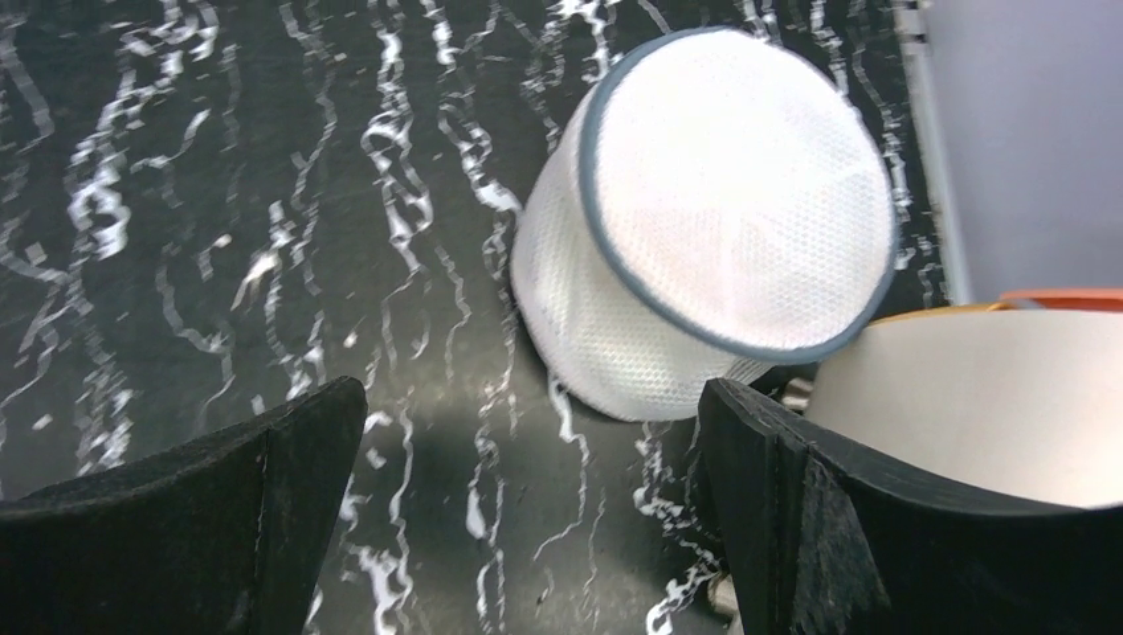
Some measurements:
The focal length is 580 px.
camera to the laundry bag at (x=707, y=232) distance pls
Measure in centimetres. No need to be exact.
26
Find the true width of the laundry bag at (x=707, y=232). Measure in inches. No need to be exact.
8
